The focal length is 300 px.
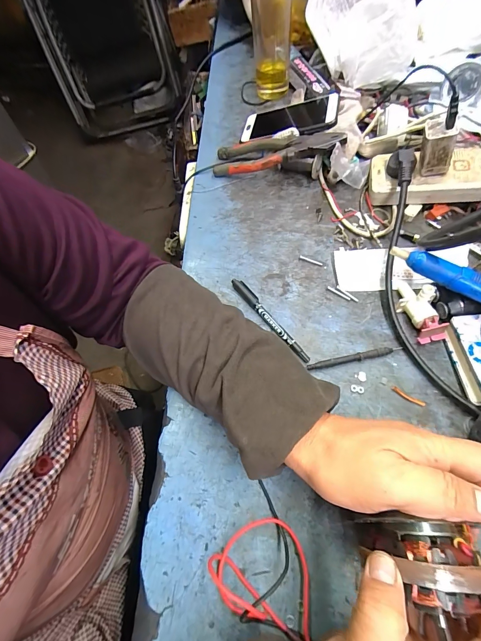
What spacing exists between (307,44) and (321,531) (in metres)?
0.76

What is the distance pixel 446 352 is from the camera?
1.153 ft

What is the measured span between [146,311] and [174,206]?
142.3cm

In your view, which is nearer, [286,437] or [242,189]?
[286,437]

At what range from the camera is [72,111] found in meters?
1.64

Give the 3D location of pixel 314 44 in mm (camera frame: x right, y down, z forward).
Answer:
(134, -501, 553)

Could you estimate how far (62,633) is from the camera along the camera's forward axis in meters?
0.41

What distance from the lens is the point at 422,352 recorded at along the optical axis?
0.35 m

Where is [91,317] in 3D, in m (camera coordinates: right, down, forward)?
(-0.143, -0.002, 0.293)

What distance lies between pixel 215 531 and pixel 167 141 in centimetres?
197.2

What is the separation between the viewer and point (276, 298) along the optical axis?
388 millimetres

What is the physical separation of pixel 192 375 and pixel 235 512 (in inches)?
5.41

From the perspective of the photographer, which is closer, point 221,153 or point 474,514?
point 474,514

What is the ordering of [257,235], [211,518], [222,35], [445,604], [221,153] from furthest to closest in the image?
[222,35]
[221,153]
[257,235]
[211,518]
[445,604]

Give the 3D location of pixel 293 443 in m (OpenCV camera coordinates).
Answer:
(0.037, 0.086, 0.214)

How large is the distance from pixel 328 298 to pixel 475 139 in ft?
1.04

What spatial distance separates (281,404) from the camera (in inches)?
8.98

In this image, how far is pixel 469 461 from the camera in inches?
7.83

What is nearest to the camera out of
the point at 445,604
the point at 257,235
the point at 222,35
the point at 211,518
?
the point at 445,604

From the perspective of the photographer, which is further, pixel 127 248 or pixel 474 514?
pixel 127 248

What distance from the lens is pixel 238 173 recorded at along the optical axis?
0.48 m

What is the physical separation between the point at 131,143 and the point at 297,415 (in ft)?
6.53

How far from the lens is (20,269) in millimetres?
224
